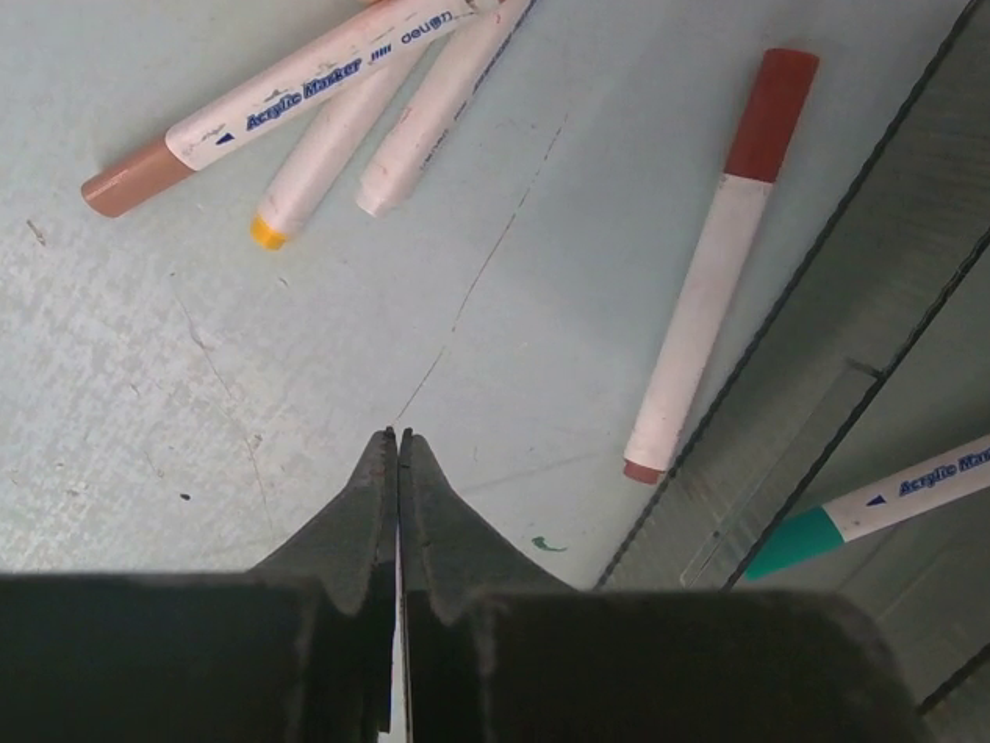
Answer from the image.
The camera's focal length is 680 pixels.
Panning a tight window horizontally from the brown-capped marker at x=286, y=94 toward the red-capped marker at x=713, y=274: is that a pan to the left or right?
right

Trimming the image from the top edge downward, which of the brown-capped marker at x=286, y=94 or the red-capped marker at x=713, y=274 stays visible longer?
the red-capped marker

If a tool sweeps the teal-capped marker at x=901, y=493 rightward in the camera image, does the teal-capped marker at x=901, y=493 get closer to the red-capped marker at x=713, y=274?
no

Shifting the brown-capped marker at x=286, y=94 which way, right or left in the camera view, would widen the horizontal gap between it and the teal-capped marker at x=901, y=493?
left

